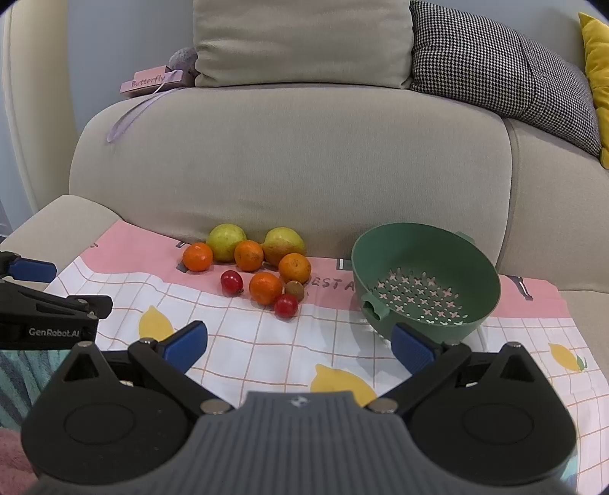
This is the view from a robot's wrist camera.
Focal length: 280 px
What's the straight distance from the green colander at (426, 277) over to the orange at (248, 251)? 26.3 centimeters
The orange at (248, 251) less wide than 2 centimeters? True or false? false
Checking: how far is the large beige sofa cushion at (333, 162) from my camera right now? 40.4 centimeters
